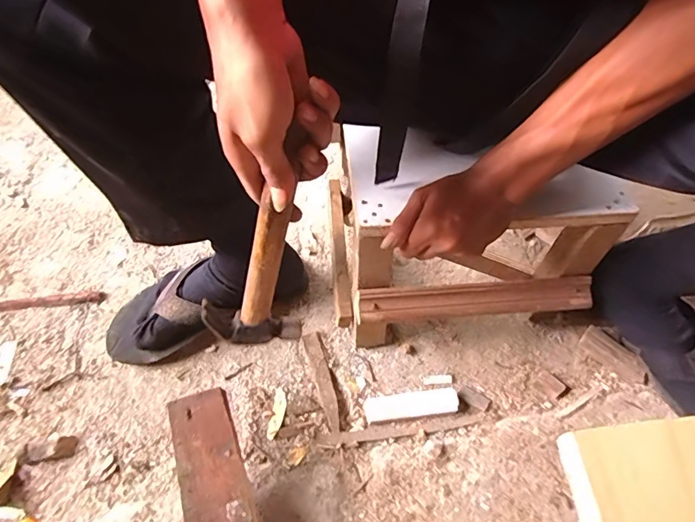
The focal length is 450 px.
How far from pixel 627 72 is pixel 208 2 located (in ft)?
0.926

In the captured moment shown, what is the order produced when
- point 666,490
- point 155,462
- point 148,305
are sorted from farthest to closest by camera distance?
point 148,305 > point 155,462 > point 666,490

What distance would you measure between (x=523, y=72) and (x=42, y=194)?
755mm

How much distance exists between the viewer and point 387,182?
46.1 centimetres

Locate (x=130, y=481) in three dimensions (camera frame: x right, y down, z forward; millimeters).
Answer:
(-241, 244, 488)

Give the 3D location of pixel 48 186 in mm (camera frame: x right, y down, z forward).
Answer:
(-506, -125, 743)

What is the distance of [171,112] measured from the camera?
1.235 feet

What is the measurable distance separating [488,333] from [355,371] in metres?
0.194

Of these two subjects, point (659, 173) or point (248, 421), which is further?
point (248, 421)

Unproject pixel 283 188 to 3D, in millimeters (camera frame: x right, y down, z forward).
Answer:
(-48, -53, 326)

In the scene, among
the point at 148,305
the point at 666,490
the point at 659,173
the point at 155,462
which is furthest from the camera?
the point at 148,305

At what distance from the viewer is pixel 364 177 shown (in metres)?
0.470

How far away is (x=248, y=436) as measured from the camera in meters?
0.524

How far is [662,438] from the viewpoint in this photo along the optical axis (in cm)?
25.4

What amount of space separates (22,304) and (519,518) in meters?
0.675

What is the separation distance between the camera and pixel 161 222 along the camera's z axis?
45.6 cm

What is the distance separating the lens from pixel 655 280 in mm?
502

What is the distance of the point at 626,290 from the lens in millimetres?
535

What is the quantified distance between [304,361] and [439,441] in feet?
0.631

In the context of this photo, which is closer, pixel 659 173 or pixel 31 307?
pixel 659 173

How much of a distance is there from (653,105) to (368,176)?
9.65 inches

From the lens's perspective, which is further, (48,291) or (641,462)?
(48,291)

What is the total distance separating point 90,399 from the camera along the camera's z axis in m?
0.547
